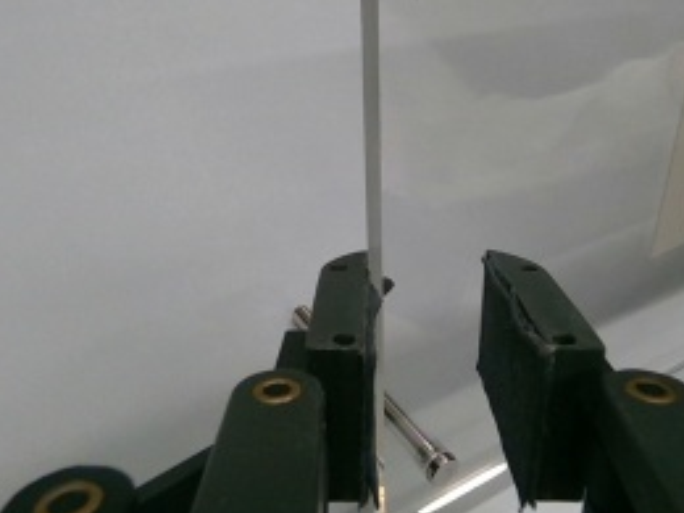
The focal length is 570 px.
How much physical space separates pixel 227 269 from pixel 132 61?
0.12 m

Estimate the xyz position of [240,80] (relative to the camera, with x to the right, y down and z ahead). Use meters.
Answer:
(-0.044, -0.077, 0.254)

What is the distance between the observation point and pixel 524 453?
0.281 ft

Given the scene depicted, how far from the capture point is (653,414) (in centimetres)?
6.8

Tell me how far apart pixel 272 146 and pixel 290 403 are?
16.9 centimetres

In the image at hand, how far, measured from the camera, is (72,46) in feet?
0.82

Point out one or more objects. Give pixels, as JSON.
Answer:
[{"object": "metal pin", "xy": [416, 438]}]

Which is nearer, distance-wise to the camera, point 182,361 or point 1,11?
point 182,361

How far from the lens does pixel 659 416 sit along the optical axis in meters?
0.07

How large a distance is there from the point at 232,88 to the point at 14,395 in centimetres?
15.1

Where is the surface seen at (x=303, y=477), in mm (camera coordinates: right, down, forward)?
(-4, 24, 60)

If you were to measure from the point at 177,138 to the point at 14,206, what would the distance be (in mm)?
62

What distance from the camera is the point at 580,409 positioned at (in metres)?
0.08

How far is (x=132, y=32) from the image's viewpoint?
26.4 centimetres

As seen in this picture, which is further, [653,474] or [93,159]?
[93,159]

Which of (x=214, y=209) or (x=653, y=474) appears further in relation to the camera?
(x=214, y=209)

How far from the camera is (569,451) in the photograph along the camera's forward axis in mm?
81

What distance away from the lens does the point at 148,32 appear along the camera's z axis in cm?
26.6
